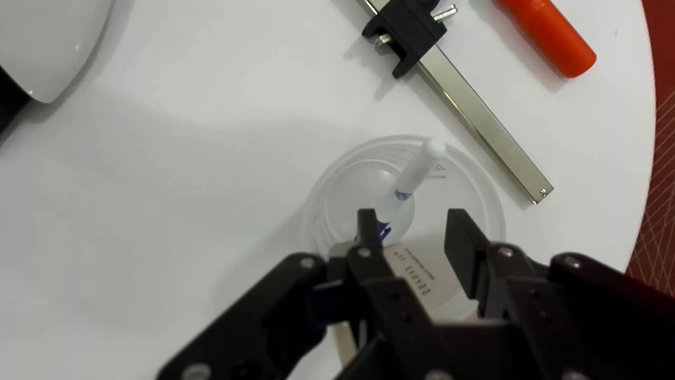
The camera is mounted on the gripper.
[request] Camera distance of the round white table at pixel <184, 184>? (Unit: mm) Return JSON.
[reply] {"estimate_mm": 274}
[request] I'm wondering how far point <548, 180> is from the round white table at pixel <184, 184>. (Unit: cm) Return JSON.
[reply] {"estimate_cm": 27.1}
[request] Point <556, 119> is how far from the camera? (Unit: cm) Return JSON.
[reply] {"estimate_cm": 29.4}
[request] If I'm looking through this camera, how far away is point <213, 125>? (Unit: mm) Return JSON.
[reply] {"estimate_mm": 271}
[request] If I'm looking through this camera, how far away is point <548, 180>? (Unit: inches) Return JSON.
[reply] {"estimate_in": 11.8}
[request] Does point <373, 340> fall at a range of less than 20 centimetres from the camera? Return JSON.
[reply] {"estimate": true}
